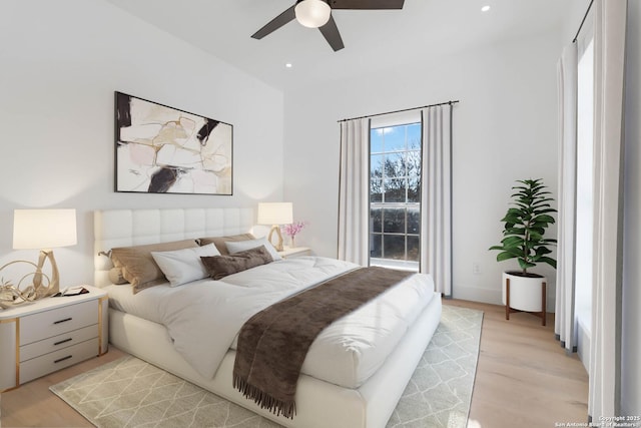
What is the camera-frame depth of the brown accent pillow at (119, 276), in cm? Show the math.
Opposite edges: (109, 279), (126, 280)
Actual size parallel to the image plane ≈ 15.9 cm
Size in pixels = √((126 - 109)² + (280 - 279)²) = 17 px
Focal length ≈ 310 px
Depth = focal length × actual size / size in pixels = 310 × 15.9 / 17 = 289.9 cm
